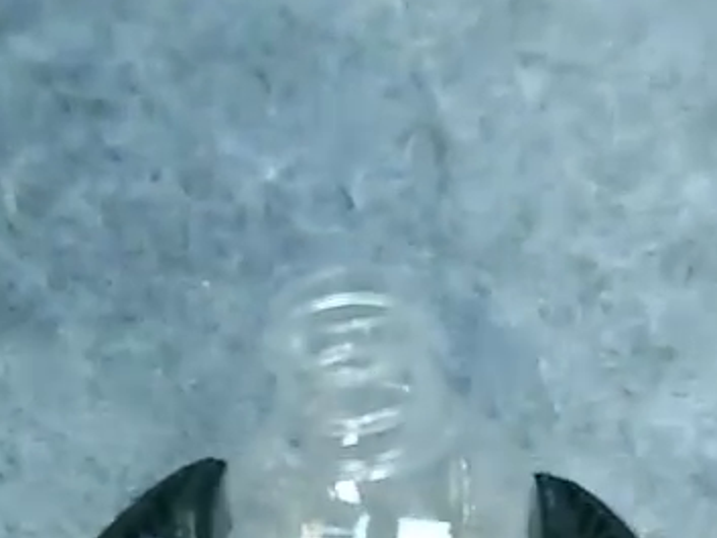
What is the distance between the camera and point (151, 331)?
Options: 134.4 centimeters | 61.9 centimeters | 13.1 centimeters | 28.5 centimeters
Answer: 13.1 centimeters
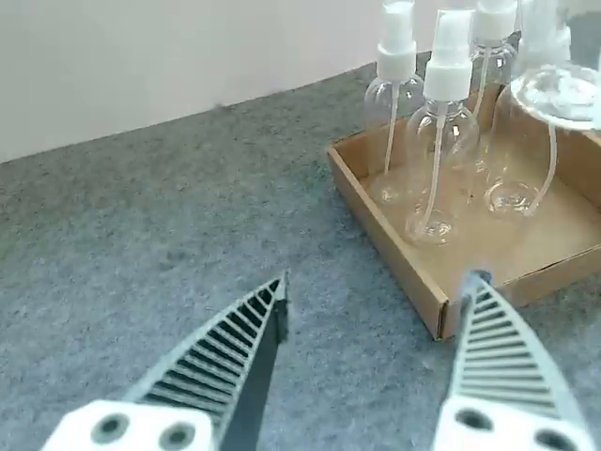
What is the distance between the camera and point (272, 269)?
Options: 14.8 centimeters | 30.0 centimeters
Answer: 30.0 centimeters
